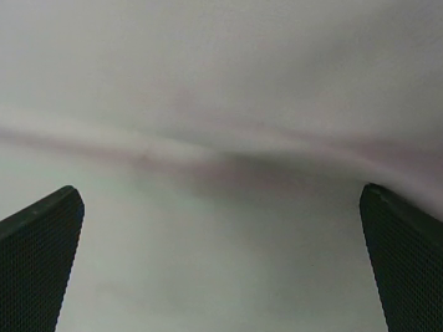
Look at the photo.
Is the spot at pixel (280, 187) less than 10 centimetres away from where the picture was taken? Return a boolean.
false

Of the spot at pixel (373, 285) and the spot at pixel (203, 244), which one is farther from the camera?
the spot at pixel (203, 244)

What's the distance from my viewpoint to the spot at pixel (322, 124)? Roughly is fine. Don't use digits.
fifteen centimetres

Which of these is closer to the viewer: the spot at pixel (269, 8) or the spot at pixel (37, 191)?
the spot at pixel (269, 8)

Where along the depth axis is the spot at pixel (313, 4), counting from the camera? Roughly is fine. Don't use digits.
fourteen centimetres

